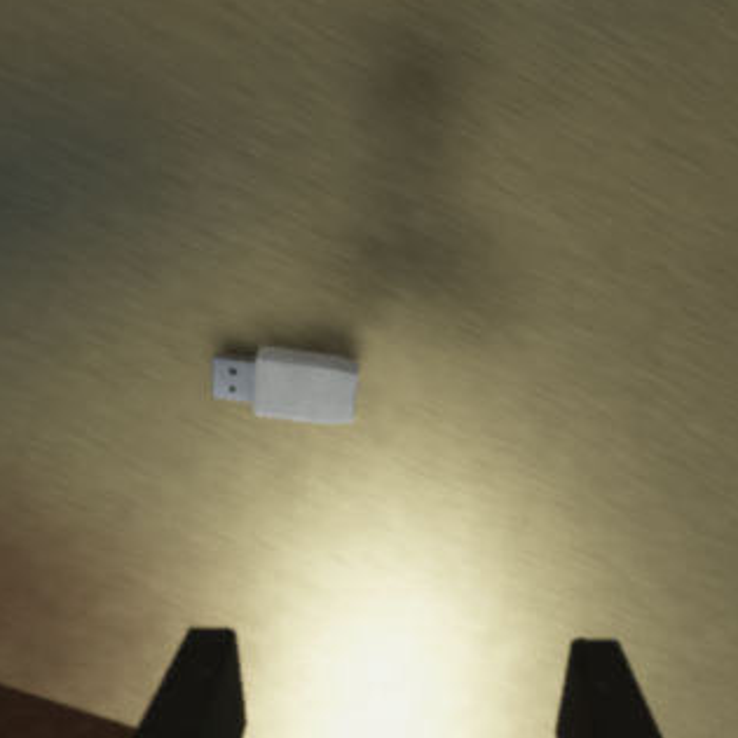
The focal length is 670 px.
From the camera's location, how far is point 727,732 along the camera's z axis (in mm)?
234

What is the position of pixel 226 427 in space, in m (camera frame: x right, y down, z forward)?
(-0.042, 0.018, 0.201)

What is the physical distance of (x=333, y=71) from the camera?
16.4cm

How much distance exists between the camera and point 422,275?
180 millimetres

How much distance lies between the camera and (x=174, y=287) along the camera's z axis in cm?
18.6

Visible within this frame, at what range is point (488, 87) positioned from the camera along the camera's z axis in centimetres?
16.3

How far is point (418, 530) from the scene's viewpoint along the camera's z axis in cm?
21.0

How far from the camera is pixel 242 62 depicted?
165 mm

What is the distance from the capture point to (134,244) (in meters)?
0.183
